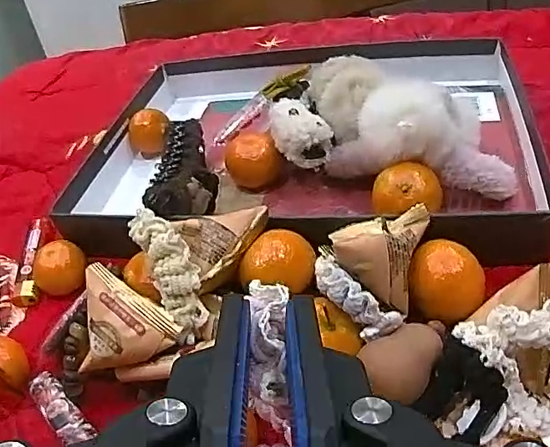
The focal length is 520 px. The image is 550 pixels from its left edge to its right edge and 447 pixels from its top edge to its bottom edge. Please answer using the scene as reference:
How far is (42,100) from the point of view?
56.7cm

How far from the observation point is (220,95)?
1.515ft

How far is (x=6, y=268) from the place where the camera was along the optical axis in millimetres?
347

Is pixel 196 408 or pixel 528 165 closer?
pixel 196 408

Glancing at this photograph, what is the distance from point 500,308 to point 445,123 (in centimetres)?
11.8

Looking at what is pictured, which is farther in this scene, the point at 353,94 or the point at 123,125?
the point at 123,125

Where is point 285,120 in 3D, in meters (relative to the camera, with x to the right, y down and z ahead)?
(0.007, -0.063, 0.316)

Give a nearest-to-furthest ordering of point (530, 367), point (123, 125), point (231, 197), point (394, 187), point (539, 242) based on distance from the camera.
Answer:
point (530, 367) < point (539, 242) < point (394, 187) < point (231, 197) < point (123, 125)

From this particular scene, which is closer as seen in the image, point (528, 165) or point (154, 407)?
point (154, 407)

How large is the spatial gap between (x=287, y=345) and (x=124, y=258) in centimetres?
25.3

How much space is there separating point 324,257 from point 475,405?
10.2 cm

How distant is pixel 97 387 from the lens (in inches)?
10.26

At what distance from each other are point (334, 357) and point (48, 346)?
19.7 cm

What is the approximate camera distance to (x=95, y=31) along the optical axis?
6.155ft

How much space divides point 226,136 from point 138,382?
192 mm

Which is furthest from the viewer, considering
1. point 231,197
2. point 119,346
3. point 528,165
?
point 231,197

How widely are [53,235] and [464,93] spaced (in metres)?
0.338

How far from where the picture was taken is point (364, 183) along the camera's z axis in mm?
329

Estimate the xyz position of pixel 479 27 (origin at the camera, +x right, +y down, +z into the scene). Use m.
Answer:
(0.213, -0.199, 0.475)

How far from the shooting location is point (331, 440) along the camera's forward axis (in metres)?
0.079

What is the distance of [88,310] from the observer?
231 mm

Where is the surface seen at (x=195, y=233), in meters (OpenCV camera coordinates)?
(-0.040, 0.006, 0.260)

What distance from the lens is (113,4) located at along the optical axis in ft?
5.845
